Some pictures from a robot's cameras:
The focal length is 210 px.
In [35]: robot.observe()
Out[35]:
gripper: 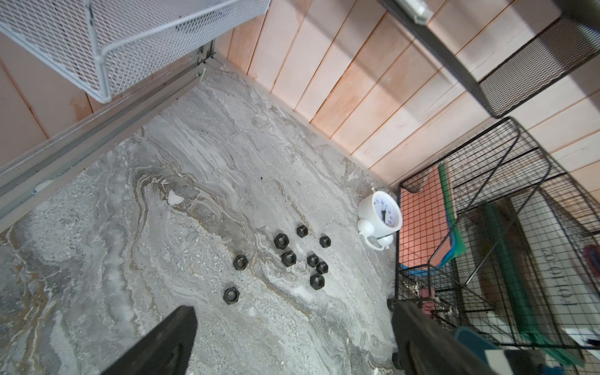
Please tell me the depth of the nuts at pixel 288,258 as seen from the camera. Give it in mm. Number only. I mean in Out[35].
326
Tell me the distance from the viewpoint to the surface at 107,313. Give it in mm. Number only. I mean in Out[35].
213
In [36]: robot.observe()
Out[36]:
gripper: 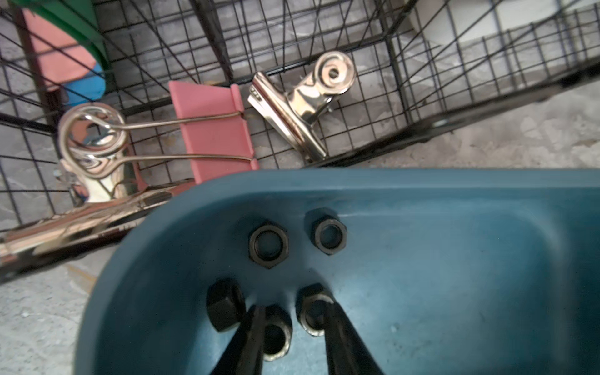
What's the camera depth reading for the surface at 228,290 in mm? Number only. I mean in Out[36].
99
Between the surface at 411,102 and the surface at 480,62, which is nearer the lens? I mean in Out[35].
surface at 480,62
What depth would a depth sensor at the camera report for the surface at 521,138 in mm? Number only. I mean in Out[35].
412
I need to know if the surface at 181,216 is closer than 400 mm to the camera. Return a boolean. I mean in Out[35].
true
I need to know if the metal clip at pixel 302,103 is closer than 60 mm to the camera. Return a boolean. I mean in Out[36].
false
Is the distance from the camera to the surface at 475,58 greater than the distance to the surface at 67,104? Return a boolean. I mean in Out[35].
true
